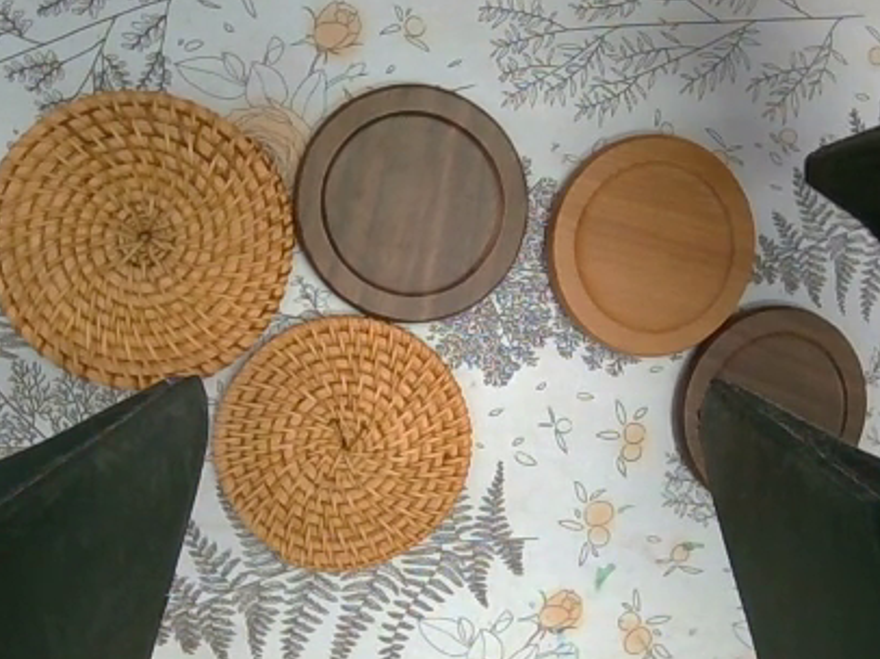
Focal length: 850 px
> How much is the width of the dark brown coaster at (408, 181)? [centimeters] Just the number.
8.8
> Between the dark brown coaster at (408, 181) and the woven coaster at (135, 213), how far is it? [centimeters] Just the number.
10.0
